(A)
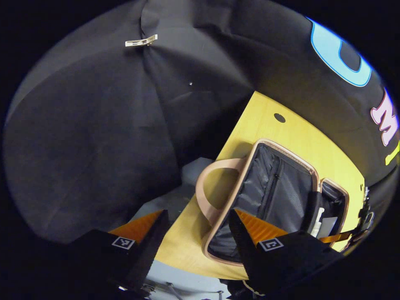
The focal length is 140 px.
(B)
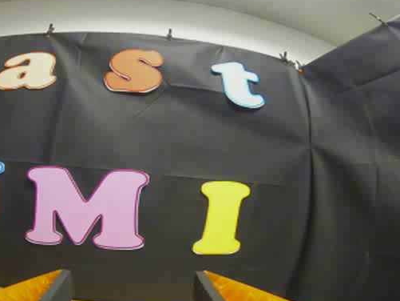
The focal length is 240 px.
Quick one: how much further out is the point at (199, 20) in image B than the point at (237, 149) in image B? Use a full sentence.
The distance from the camera to the point at (199, 20) in image B exceeds that to the point at (237, 149) in image B by 219 mm.

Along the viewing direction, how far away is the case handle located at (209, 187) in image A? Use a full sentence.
From where the picture was taken, the case handle located at (209, 187) in image A is about 286 mm away.

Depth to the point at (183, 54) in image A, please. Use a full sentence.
The z-distance from the camera to the point at (183, 54) in image A is 322 mm.

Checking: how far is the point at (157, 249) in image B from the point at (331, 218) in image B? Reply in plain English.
Straight-line distance, the point at (157, 249) in image B to the point at (331, 218) in image B: 682 mm.

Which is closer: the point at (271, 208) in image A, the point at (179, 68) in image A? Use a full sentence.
Between the point at (179, 68) in image A and the point at (271, 208) in image A, the nearer to the camera turns out to be the point at (271, 208) in image A.

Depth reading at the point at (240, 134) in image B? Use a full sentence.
The camera is separated from the point at (240, 134) in image B by 869 mm.

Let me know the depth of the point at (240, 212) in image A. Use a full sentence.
The point at (240, 212) in image A sits 126 mm from the camera.

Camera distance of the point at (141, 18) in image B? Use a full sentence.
The photo places the point at (141, 18) in image B at a depth of 972 mm.

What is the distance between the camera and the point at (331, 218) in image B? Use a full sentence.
Seen from the camera, the point at (331, 218) in image B lies at a depth of 796 mm.

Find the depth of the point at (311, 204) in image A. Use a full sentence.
From the lens, the point at (311, 204) in image A is about 214 mm away.

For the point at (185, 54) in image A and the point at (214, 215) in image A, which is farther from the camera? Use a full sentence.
Of the pair the point at (185, 54) in image A and the point at (214, 215) in image A, the one farther out is the point at (185, 54) in image A.

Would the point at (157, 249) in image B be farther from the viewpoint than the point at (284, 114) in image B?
no

